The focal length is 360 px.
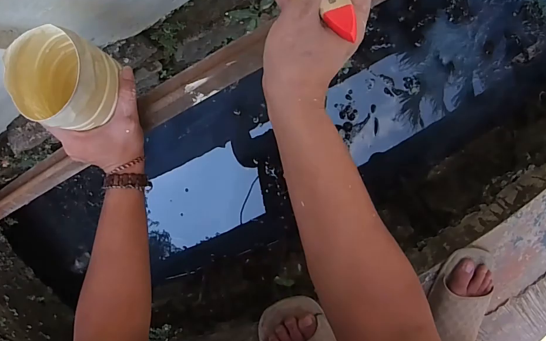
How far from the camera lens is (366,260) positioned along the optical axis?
0.839ft

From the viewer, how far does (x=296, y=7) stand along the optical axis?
23.2 cm

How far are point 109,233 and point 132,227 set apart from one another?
0.085 feet

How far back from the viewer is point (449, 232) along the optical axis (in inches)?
20.51

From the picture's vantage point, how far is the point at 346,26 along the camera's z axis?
23.1 centimetres

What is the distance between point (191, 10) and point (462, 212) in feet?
1.79

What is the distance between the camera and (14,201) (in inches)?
17.08

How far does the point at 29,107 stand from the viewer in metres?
0.27

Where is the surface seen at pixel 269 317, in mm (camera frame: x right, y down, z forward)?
(2, 218, 506)

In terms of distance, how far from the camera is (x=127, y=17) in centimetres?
41.2

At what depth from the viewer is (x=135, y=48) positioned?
509mm

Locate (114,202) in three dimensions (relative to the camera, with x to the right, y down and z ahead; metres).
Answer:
(-0.166, 0.037, 0.358)

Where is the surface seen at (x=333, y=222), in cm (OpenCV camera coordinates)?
(4.5, 3.8, 26.1)

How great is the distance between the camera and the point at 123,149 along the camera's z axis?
35.4 centimetres

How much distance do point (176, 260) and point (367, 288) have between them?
0.72m
